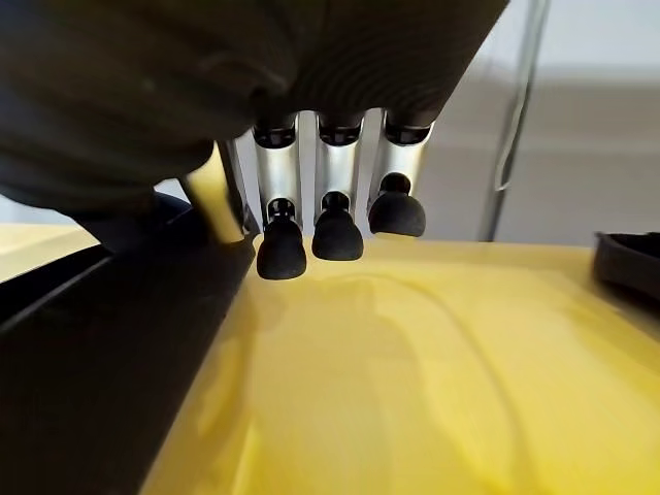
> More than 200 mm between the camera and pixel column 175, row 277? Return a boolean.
false
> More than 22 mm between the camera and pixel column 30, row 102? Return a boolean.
true
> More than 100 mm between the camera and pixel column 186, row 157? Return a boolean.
false
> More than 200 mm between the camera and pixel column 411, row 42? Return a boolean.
false
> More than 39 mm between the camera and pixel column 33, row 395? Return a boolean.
true
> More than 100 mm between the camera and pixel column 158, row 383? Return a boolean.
false
